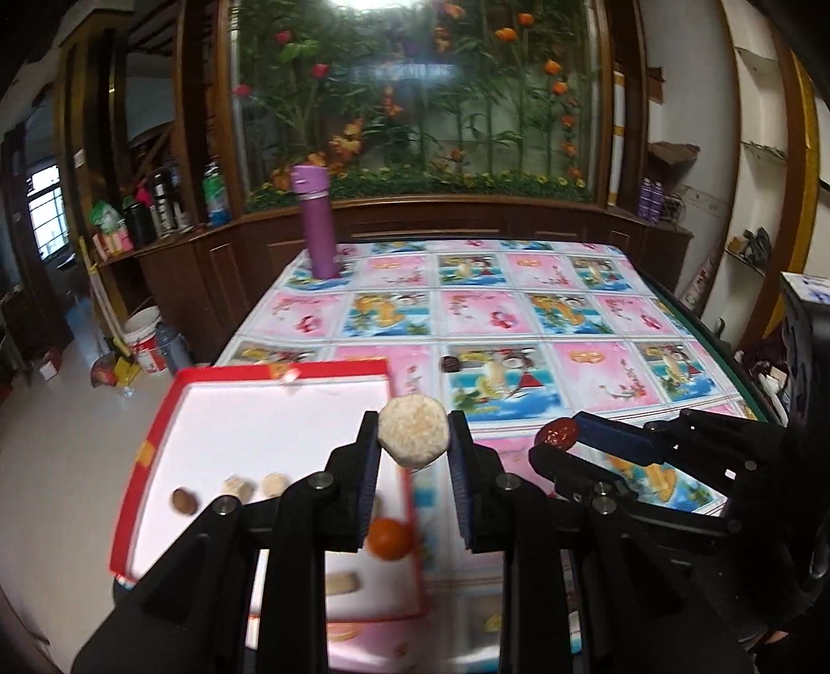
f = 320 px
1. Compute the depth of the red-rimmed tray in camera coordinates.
The red-rimmed tray is at a depth of 0.277 m.
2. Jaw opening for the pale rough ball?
The physical width of the pale rough ball comes out to 0.025 m.
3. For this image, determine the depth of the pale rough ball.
Judging by eye, the pale rough ball is 0.100 m from the camera.
